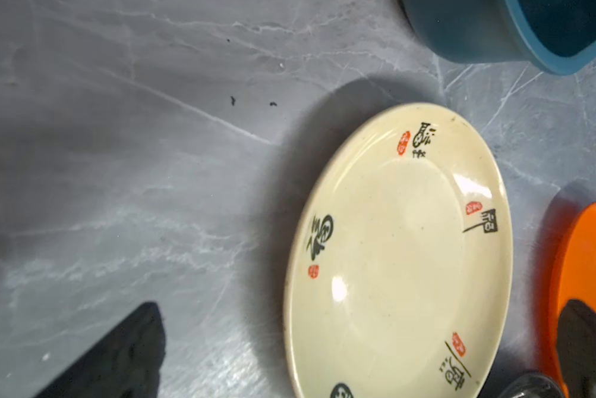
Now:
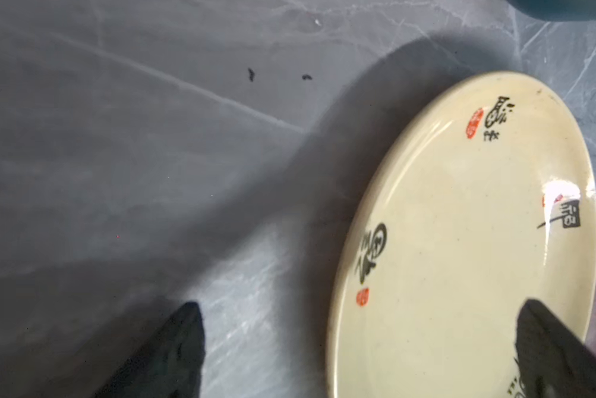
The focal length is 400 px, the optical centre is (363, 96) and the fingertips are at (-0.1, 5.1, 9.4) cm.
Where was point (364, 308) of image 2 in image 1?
[314, 281]
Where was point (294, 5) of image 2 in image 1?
[265, 53]
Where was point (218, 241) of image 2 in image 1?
[205, 220]
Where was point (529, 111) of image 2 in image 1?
[447, 135]
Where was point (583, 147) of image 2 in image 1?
[494, 165]
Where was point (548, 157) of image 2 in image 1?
[468, 173]
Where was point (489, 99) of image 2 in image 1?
[414, 124]
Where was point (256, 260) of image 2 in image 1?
[233, 237]
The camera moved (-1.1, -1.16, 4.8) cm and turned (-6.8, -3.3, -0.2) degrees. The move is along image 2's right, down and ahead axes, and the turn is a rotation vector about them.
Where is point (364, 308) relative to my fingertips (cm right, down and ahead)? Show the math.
Same point in image 1: (314, 281)
Lens distortion: small
Corrected for the turn = (314, 281) rotated by (6.8, 3.3, 0.2) degrees = (338, 225)
Disparity in y = 225 - 308 = -83 px
Pixels from centre = 225 - 96 = 129 px
Depth = (focal length * move down - pixels from centre * move ahead) / disparity = (400 * (-1.16) - 129 * 4.8) / (-83) = (-464 - 619.2) / (-83) = -1083.2 / (-83) = 13.1 cm
Right of the camera: about 0.0 cm
Down from the camera: about 6.4 cm
Offset = (right, down, depth) - fingertips = (0.0, 6.4, 13.1) - (-0.1, 5.1, 9.4) = (0.1, 1.3, 3.7) cm
If I closed now, would that point be between the fingertips? no
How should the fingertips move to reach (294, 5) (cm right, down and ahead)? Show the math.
Same point in image 1: (265, 53)
Lens distortion: small
Corrected for the turn = (265, 53) rotated by (6.8, 3.3, 0.2) degrees = (288, 5)
Disparity in x = 288 - 294 = -6 px, too small to triangulate
Estimated depth: about 11.8 cm
Right of the camera: about -2.0 cm
Down from the camera: about -2.5 cm
Offset = (right, down, depth) - fingertips = (-2.0, -2.5, 11.8) - (-0.1, 5.1, 9.4) = (-1.9, -7.6, 2.4) cm
If I closed now, would that point be between the fingertips? no
